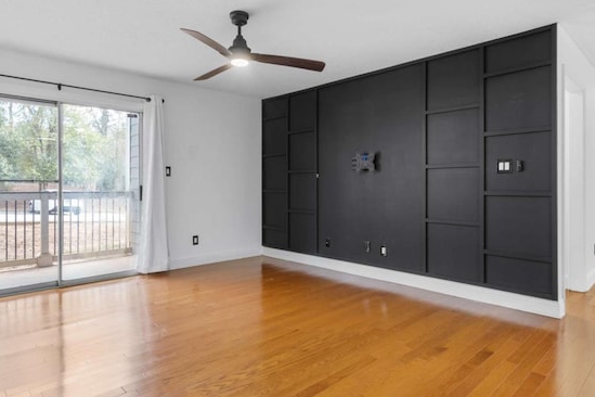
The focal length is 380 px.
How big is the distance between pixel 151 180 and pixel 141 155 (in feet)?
1.27

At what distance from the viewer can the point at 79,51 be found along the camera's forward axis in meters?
4.02

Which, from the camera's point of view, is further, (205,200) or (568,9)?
(205,200)

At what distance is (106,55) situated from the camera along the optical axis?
4.17 m

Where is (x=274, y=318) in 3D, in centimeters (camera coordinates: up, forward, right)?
(-108, 343, -21)

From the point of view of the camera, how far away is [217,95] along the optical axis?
5851 mm

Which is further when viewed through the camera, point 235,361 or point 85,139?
point 85,139

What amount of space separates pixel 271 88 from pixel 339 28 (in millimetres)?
2330

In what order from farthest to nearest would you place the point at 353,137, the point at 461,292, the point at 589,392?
the point at 353,137
the point at 461,292
the point at 589,392

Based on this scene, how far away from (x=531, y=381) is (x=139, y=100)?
4.99m

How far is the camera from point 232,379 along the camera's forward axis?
234cm

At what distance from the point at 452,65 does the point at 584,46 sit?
52.2 inches

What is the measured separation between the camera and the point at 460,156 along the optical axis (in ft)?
13.3

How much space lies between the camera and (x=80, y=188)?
4.61m

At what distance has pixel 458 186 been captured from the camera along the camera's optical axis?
4.08 m

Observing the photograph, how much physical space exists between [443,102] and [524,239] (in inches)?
64.7

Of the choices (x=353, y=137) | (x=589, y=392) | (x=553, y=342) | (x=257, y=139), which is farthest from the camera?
(x=257, y=139)

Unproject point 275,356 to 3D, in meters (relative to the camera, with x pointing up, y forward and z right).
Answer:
(-1.10, 2.66, -0.15)

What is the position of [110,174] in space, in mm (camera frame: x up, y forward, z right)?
(318, 4868, -2438)

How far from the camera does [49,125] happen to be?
4350mm

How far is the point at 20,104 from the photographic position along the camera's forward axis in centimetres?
413

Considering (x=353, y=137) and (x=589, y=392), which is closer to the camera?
(x=589, y=392)

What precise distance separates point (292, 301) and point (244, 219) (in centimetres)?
259
